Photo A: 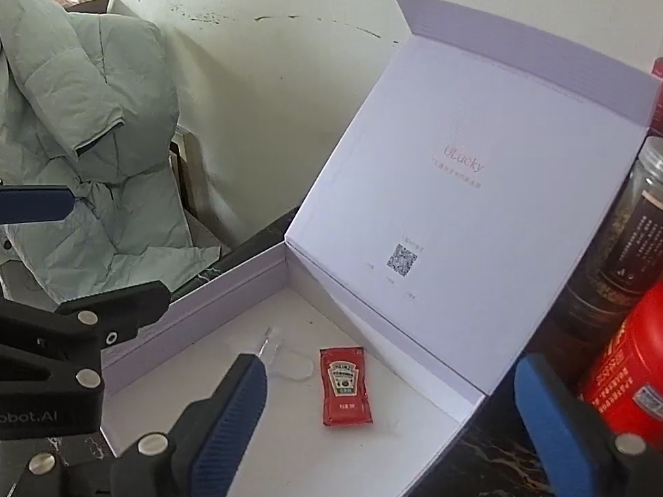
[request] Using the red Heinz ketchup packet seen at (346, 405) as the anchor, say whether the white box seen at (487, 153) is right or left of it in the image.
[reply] right
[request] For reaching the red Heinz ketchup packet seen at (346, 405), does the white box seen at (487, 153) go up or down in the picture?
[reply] down
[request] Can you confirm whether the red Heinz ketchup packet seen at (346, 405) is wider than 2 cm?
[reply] yes
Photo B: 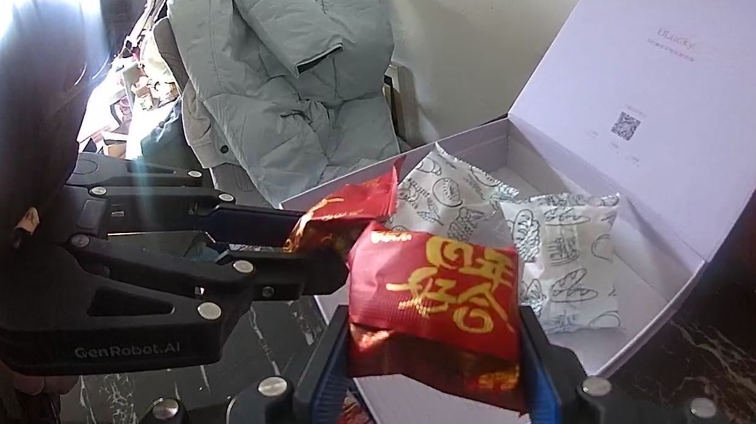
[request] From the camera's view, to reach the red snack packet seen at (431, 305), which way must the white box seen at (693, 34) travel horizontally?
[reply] left
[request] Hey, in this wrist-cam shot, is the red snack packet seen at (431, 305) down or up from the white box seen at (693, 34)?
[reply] down
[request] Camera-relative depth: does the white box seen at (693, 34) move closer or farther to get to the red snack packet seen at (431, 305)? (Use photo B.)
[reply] closer
